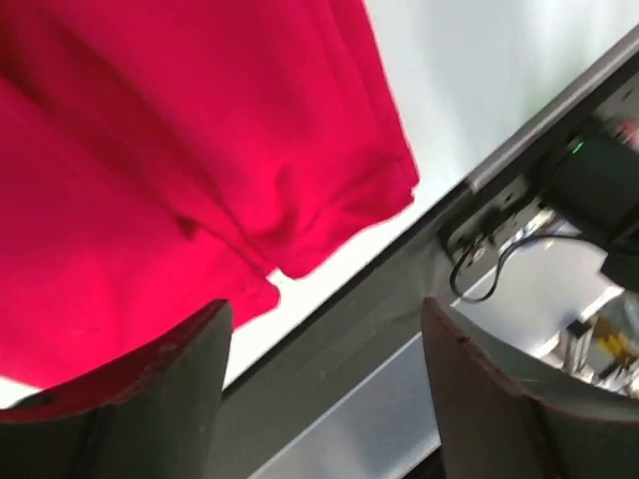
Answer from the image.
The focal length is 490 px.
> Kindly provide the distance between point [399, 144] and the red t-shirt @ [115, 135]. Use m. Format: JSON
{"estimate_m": 0.119}
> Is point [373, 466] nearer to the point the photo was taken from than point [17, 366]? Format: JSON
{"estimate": false}
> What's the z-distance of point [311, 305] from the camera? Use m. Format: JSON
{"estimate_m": 0.279}
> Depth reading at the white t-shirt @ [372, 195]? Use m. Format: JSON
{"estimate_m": null}
